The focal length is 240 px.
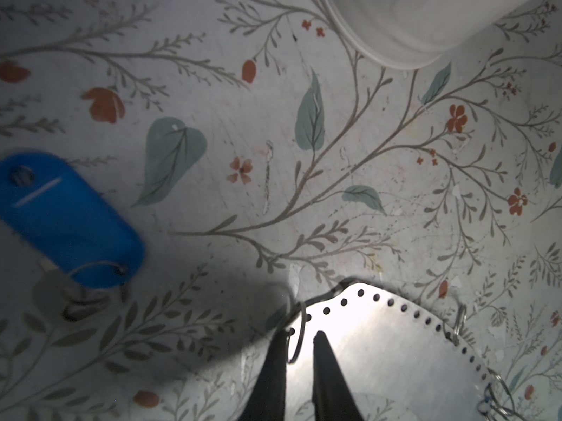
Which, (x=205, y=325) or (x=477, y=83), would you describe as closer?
(x=205, y=325)

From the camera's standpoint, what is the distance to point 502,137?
0.14 m

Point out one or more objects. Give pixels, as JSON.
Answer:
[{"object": "small split ring", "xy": [296, 336]}]

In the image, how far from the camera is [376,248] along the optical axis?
121 millimetres

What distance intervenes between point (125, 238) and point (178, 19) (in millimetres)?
77

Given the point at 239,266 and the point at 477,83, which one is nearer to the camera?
the point at 239,266

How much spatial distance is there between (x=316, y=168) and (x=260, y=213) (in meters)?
0.03

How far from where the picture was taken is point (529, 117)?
0.14 metres

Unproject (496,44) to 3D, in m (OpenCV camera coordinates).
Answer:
(0.129, -0.093, 0.131)

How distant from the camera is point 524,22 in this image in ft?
0.45

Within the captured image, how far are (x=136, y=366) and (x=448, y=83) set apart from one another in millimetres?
194

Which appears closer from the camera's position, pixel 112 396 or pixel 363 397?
pixel 112 396

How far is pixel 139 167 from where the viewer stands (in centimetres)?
9.1

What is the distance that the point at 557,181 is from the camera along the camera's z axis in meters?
0.16

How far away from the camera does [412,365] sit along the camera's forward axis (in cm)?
13.4

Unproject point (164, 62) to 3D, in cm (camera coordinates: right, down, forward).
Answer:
(-4.2, -5.1, 9.0)

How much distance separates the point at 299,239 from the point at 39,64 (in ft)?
0.35

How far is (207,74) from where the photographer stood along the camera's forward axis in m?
0.09
